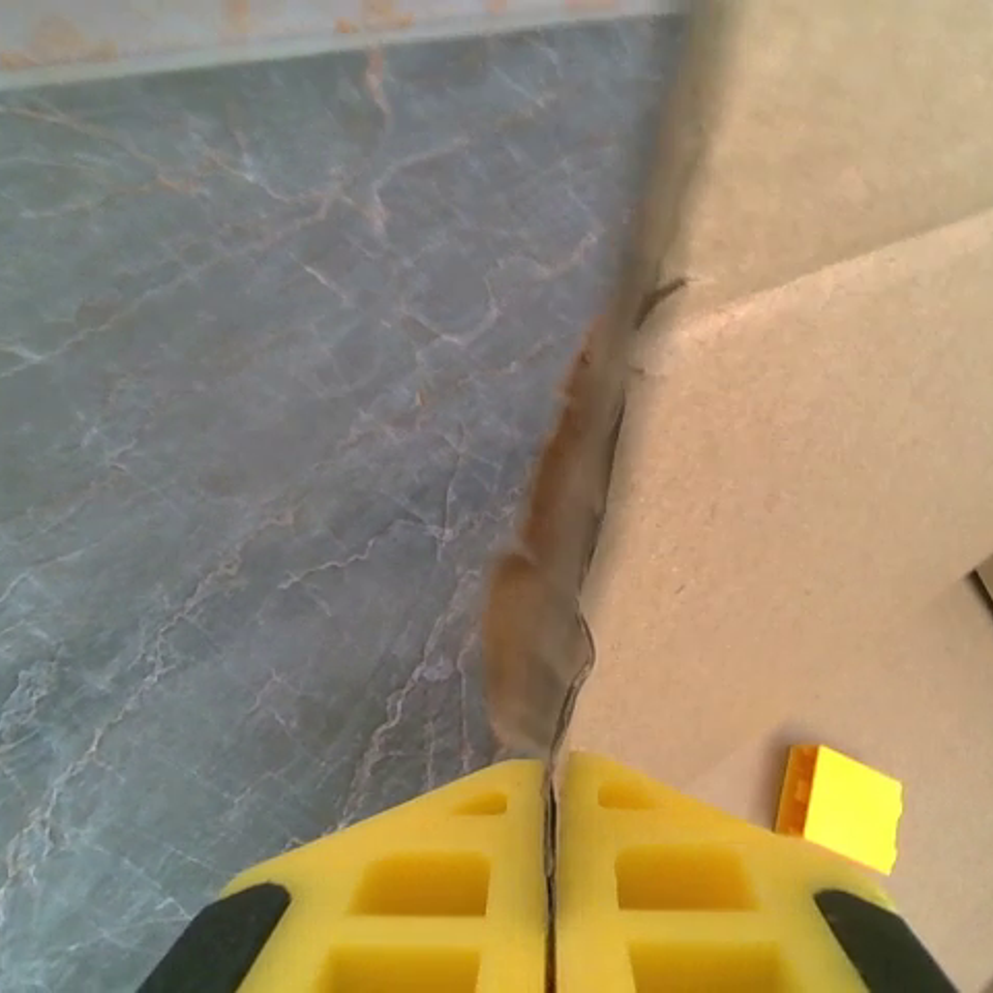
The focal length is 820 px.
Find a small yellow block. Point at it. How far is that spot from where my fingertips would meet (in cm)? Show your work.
Where the fingertips would meet: pixel (548, 799), depth ≈ 9.4 cm
Small yellow block: pixel (840, 805), depth ≈ 27.5 cm
Ahead = object depth - fingertip depth = 27.5 - 9.4 = 18.1 cm
Right of the fingertips ≈ 10.2 cm
Down from the fingertips ≈ 7.0 cm
Total distance = √(ahead² + right² + down²) = √(18.1² + 10.2² + 7.0²) = 21.9 cm
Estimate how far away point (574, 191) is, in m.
0.38
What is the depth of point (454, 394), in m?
0.31
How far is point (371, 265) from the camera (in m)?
0.32
